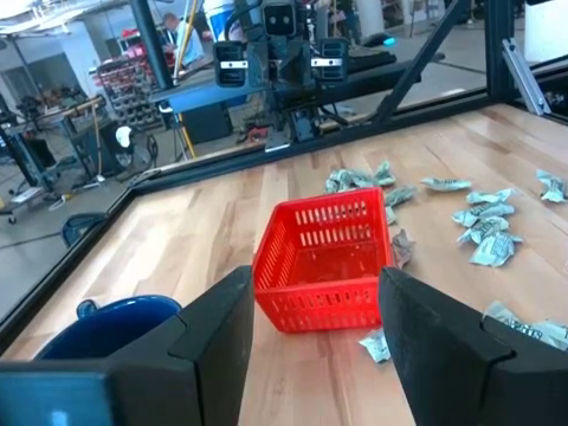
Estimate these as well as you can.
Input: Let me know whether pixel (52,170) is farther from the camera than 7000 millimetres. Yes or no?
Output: No.
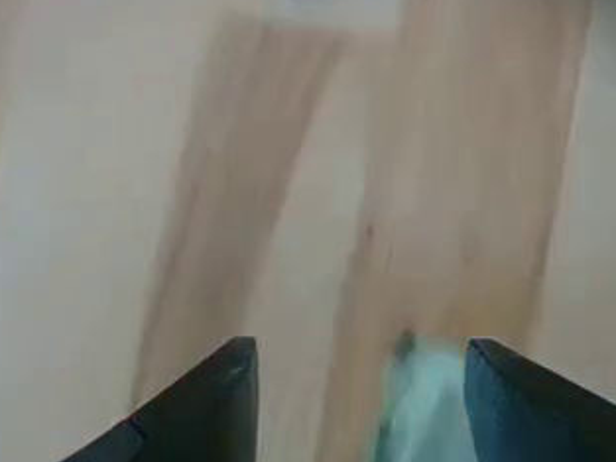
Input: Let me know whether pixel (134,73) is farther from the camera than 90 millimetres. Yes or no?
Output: Yes.
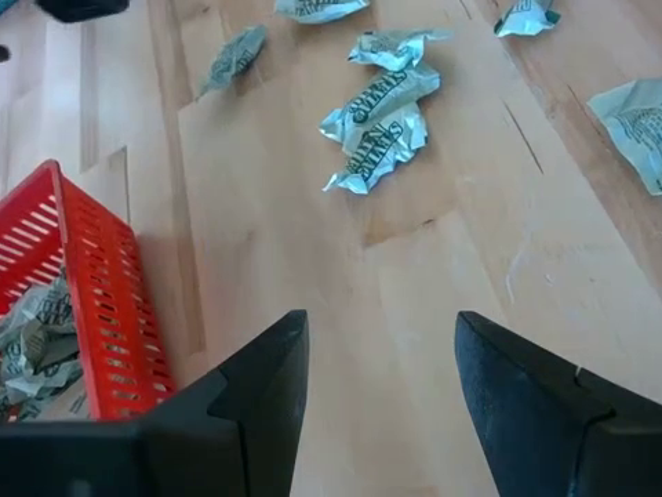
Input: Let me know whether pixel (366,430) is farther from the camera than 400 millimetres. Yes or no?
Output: No.
